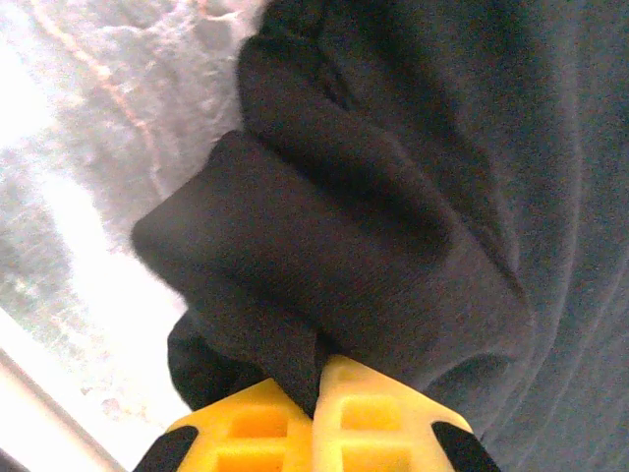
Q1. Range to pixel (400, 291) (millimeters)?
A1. Close to 97 mm.

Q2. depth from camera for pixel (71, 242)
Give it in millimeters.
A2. I'd say 103 mm.

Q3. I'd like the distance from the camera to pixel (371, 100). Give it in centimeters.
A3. Somewhere near 10.9 cm.

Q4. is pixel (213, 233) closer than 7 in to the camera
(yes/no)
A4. yes

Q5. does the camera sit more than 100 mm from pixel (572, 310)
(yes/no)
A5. yes

